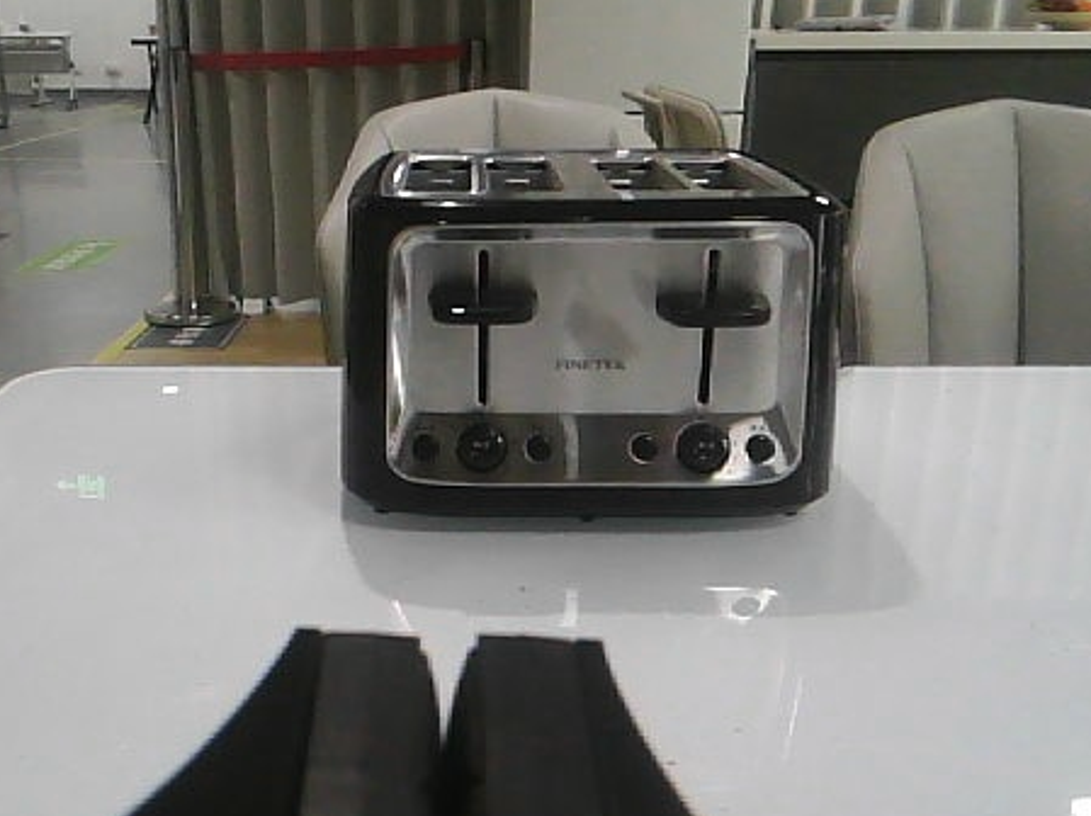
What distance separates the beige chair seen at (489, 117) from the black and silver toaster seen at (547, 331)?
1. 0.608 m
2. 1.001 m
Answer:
2
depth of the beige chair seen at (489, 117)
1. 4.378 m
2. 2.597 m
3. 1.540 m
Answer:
3
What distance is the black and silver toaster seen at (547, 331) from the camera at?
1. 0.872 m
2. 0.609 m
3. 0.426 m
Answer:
2
